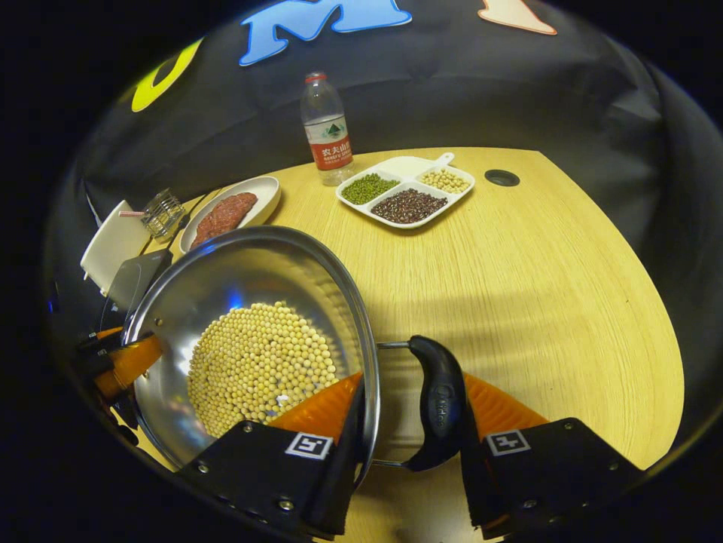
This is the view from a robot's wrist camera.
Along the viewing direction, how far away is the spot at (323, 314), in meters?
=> About 0.195m
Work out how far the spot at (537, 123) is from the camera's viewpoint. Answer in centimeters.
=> About 29.2cm
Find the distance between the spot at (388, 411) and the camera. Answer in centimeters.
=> About 14.6cm
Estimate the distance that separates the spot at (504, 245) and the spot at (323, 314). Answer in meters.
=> About 0.192m
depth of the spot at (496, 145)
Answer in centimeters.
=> About 37.0cm
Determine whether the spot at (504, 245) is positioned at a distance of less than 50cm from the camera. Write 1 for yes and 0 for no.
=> 1
